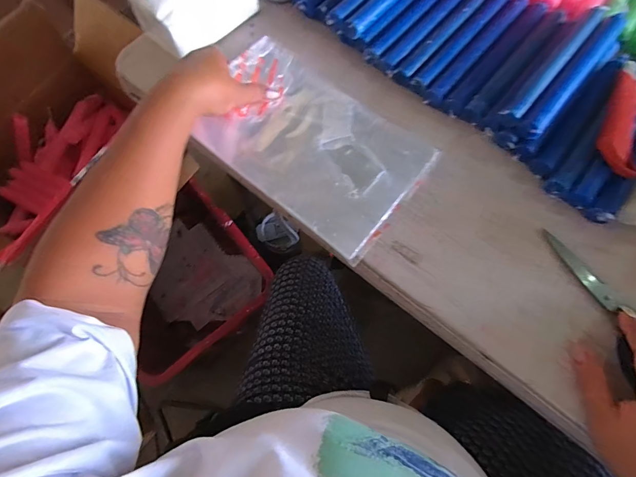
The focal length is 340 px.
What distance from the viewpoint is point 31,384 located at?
0.197m

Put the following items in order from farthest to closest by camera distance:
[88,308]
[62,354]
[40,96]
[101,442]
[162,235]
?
[40,96], [162,235], [88,308], [62,354], [101,442]

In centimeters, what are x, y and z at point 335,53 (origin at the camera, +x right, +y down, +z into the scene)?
(2.2, -23.6, 42.8)

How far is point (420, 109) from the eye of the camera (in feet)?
1.279

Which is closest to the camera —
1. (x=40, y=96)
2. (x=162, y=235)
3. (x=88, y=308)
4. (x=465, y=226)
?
(x=88, y=308)

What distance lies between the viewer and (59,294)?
0.842 feet

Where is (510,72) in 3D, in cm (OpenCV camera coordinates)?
(22.3, -19.2, 38.9)

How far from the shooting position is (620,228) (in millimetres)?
334

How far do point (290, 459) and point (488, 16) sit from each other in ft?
1.679

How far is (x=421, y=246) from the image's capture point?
342 millimetres

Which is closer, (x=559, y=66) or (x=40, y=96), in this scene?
(x=559, y=66)

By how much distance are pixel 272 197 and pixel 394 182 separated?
0.129 metres

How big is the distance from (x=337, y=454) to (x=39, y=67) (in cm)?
86.9

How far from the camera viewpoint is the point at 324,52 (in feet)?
1.398

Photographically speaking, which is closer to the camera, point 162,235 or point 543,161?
point 162,235

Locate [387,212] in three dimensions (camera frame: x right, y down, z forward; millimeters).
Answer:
(72, -27, 348)

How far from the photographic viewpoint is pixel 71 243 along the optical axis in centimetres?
26.3

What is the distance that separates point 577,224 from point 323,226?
25.7 cm

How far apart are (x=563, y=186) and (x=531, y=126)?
0.226 feet

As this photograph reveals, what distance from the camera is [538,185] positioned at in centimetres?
35.6

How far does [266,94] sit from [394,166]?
0.552 ft

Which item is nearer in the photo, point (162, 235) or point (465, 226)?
point (162, 235)

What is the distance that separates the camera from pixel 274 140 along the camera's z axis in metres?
0.376
